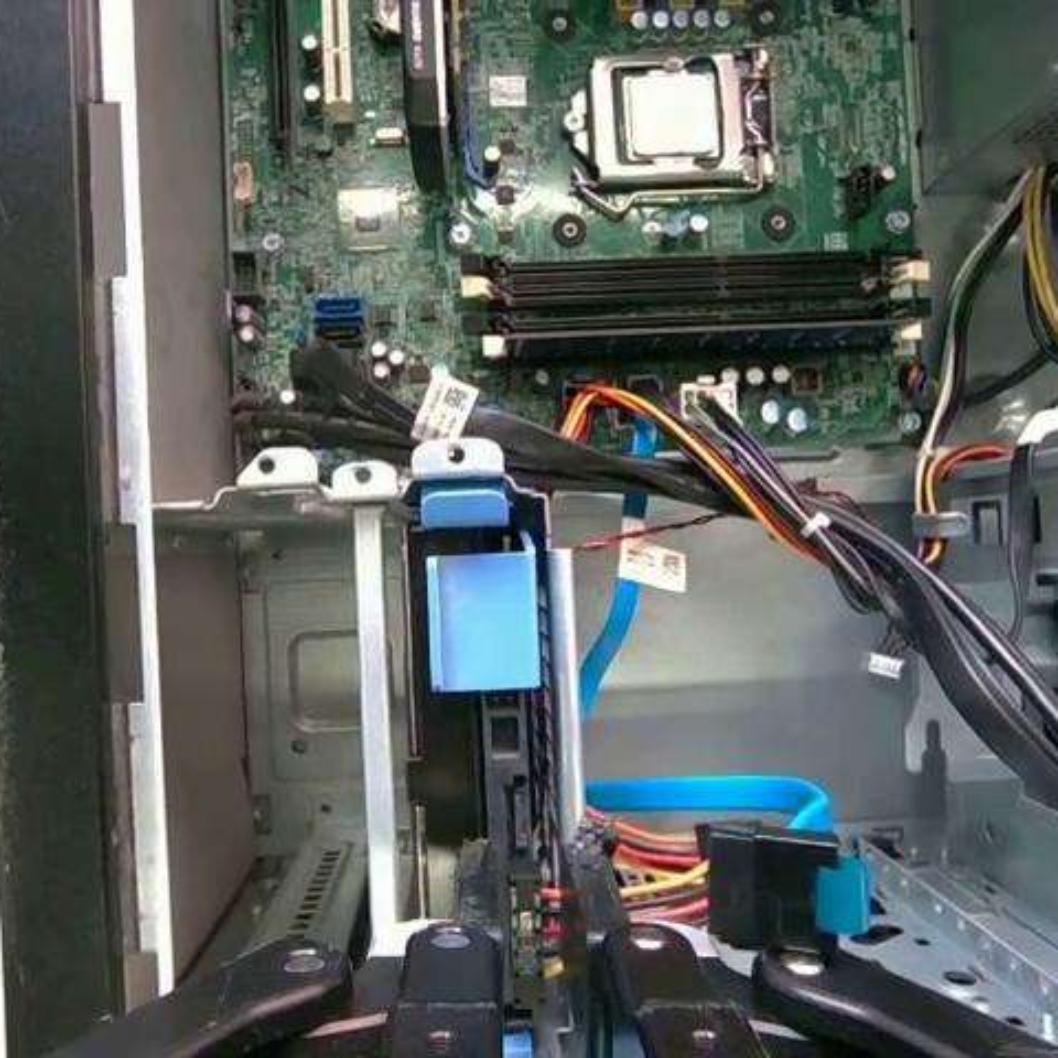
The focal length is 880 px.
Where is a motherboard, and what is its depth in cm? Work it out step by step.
Location: (532, 199)
Edge pixels: (232, 224), (913, 224)
Apparent size = 913 - 232 = 681 px
True size ≈ 24.2 cm
Distance from the camera = focal length · true size / apparent size = 880 · 24.2 / 681 = 31.3 cm
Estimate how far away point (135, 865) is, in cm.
15.5
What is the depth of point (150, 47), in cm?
24.3
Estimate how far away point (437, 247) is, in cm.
30.7
